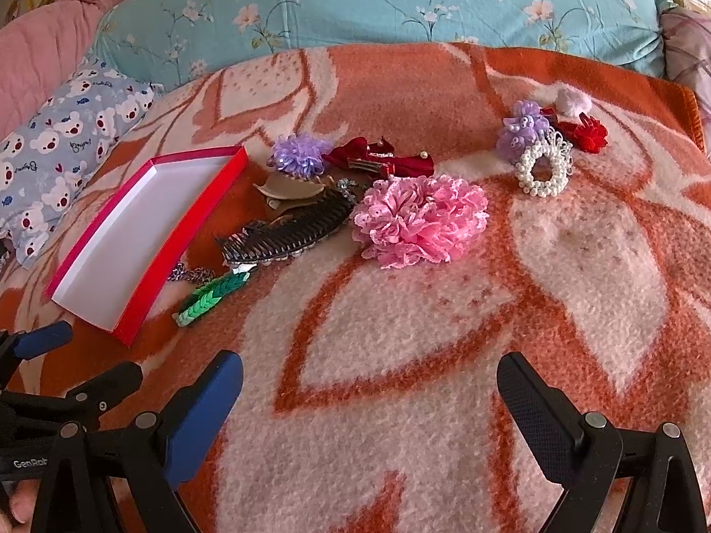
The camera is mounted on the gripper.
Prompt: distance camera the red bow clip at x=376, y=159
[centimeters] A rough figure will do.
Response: Approximately 30 cm.

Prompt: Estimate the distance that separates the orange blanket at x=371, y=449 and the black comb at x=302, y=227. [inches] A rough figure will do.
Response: Approximately 7 in.

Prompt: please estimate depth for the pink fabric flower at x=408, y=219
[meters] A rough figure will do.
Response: Approximately 0.20 m.

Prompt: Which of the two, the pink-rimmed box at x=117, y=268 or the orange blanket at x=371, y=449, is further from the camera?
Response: The pink-rimmed box.

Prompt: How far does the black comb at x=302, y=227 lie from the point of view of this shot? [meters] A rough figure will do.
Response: Approximately 0.27 m.

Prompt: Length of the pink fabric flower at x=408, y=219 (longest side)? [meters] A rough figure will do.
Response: Approximately 0.09 m.

